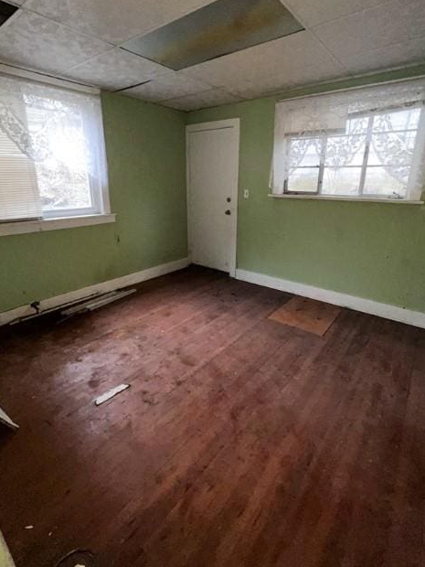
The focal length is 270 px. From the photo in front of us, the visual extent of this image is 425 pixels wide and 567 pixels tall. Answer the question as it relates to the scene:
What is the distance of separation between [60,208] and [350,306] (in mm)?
3379

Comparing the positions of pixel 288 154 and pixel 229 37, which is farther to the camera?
pixel 288 154

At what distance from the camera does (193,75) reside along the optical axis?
2381mm

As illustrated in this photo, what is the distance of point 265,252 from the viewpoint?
3.58 m

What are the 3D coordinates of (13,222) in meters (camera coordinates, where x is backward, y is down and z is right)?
(-2.52, -0.59, -1.87)

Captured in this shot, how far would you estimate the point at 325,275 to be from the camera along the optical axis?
10.4ft

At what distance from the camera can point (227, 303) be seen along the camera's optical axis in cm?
320

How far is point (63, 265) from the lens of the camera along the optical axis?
3003 millimetres

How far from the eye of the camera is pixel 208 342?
2.46m

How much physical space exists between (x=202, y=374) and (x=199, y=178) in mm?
2932

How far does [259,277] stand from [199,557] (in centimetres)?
292

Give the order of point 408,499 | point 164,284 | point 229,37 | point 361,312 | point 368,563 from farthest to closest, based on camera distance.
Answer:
point 164,284, point 361,312, point 229,37, point 408,499, point 368,563

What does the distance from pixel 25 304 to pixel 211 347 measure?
1.96 metres

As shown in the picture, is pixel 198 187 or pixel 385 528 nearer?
pixel 385 528

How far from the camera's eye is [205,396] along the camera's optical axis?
1881mm

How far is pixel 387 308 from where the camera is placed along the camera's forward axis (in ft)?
9.28

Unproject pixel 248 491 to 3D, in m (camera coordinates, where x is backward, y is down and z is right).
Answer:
(-1.35, 0.96, 0.17)

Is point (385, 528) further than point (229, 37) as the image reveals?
No

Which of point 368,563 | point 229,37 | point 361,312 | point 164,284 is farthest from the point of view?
point 164,284

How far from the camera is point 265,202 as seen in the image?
339 centimetres

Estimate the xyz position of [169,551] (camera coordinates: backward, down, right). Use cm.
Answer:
(-115, 103, -16)

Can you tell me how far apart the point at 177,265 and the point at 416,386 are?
325cm

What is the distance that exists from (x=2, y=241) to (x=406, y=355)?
12.2 ft
